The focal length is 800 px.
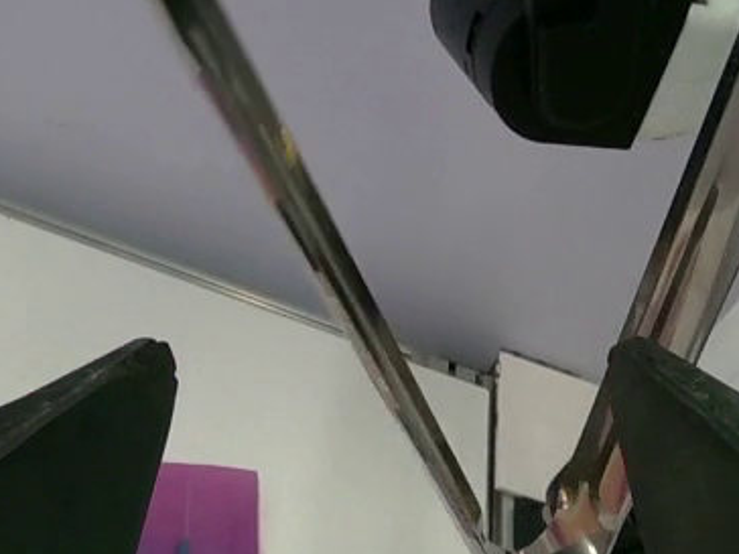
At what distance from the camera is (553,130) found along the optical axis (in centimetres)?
26.1

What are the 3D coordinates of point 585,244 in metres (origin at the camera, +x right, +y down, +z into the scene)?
(0.203, -0.031, 0.735)

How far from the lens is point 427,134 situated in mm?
702

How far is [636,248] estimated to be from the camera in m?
0.730

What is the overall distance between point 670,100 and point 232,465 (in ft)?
1.393

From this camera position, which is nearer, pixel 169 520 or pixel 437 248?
pixel 169 520

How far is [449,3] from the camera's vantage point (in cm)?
27.4

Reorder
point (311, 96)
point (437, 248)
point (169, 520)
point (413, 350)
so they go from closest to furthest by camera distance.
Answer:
point (169, 520)
point (311, 96)
point (437, 248)
point (413, 350)

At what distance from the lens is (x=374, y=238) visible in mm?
763

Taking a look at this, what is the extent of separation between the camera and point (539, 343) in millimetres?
802

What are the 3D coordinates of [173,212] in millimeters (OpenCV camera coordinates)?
(-188, -63, 779)

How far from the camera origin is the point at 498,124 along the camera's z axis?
2.248 feet

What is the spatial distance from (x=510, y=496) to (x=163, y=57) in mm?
478

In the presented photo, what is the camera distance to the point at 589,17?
0.235 metres

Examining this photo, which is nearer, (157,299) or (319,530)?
(319,530)

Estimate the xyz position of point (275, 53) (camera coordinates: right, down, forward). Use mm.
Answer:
(-80, -191, 684)

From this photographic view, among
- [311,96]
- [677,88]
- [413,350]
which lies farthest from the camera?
[413,350]

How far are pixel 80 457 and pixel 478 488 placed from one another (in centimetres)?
56.8

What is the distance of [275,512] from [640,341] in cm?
47.2

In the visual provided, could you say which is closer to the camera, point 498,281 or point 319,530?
point 319,530

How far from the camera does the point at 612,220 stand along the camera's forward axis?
718mm

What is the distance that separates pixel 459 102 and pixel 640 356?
57.5 centimetres

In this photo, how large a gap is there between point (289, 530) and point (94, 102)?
423 millimetres
